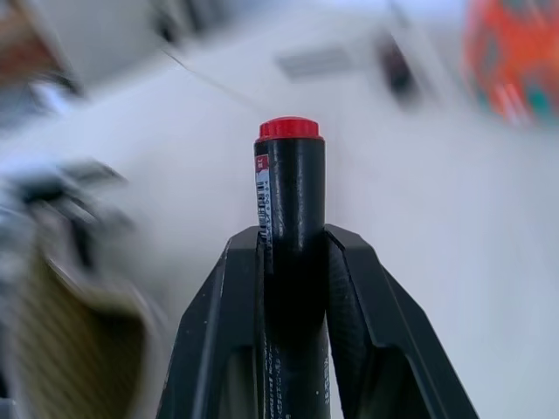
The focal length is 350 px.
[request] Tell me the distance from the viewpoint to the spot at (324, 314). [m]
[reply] That's 0.090 meters.
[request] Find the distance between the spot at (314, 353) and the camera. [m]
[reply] About 0.089 meters from the camera.
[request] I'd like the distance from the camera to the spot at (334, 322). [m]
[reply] It's about 0.078 meters away.
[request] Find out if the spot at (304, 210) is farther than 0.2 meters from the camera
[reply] nope
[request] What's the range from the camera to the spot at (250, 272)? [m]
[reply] Estimated at 0.069 meters.
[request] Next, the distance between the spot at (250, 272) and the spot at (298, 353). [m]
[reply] 0.033 meters
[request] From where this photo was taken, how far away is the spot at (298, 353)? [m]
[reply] Its depth is about 0.088 meters.
